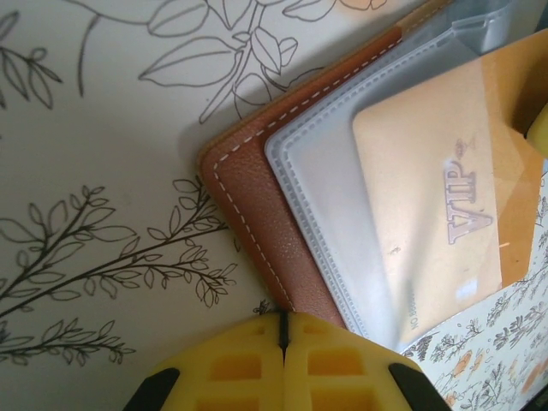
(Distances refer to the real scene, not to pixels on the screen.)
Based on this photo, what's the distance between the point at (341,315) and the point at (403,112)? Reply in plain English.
From the point at (341,315) to the point at (403,112) it is 5.9 cm.
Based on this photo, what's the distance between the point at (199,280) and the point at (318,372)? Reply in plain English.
From the point at (199,280) to the point at (318,372) it is 3.3 cm.
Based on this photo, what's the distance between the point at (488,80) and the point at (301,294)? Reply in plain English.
From the point at (488,80) to the point at (301,294) it is 7.8 cm.
